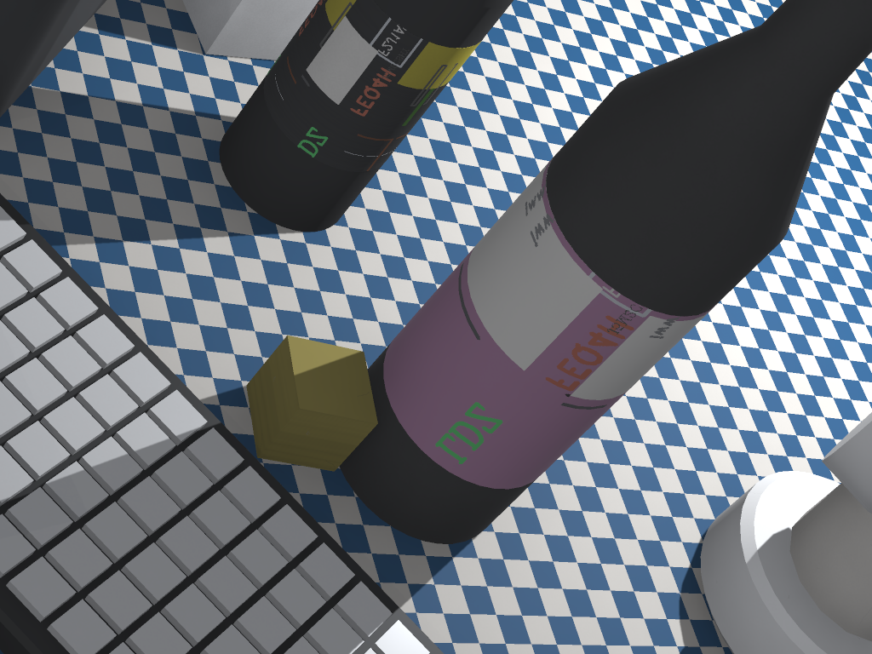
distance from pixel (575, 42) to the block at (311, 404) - 37 cm
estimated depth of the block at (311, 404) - 74 cm
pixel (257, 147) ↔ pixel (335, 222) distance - 5 cm
